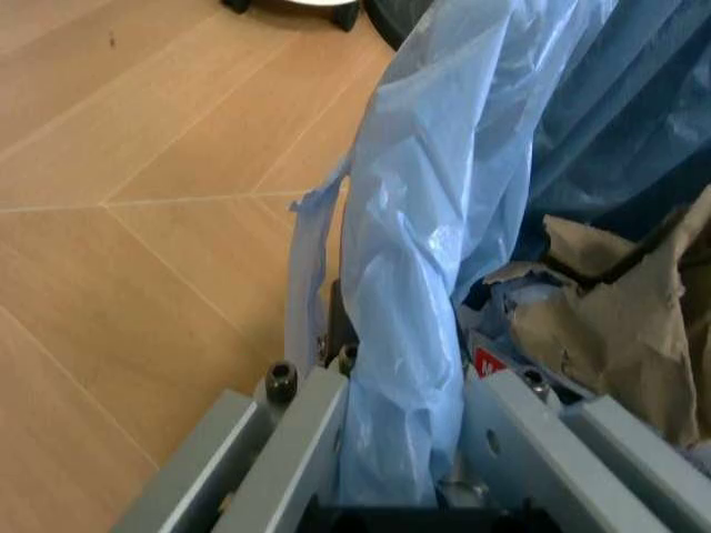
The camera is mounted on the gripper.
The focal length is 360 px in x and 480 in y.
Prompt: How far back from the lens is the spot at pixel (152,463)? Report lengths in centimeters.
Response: Looks like 36.9 cm.

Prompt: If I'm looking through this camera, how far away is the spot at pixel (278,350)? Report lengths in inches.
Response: The depth is 17.7 in.

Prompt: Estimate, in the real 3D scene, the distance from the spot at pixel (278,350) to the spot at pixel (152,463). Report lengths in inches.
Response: It's about 6.2 in.

